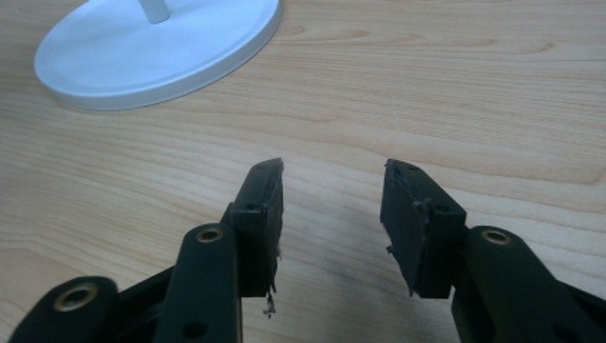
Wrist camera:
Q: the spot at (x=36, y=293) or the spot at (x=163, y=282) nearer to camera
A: The spot at (x=163, y=282).
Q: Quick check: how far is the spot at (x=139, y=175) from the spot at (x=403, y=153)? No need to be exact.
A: 146 millimetres.
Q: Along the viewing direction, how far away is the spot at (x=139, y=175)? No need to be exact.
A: 176 millimetres.
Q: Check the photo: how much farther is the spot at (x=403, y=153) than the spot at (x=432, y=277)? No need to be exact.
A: 84 millimetres.
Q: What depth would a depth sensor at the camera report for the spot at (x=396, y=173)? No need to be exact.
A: 93 millimetres.
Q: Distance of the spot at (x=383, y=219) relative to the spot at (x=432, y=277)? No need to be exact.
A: 32 millimetres.
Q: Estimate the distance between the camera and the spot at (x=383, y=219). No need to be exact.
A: 107 millimetres.
